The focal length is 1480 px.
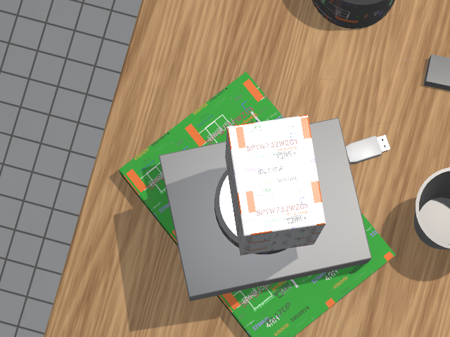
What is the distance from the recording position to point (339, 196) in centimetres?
129.0

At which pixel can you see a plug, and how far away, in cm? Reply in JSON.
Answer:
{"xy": [367, 149], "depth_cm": 135.4}

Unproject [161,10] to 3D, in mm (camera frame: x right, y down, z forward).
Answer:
(-60, -148, 1384)

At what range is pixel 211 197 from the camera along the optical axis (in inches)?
50.73

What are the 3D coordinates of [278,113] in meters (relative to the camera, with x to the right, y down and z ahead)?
(0.049, -0.050, 1.343)

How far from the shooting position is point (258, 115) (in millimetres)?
1343

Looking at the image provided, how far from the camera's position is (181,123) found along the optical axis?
52.79 inches

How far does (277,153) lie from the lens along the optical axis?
44.39 inches

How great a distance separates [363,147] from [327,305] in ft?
0.493

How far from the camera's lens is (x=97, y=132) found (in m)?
2.167

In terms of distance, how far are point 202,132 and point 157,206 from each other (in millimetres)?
79

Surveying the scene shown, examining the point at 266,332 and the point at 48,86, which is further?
the point at 48,86

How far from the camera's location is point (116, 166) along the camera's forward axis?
1358 mm

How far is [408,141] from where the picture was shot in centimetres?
136.5

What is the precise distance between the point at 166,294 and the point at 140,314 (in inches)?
1.18

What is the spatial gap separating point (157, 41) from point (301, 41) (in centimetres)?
13.4

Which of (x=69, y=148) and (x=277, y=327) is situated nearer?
(x=277, y=327)
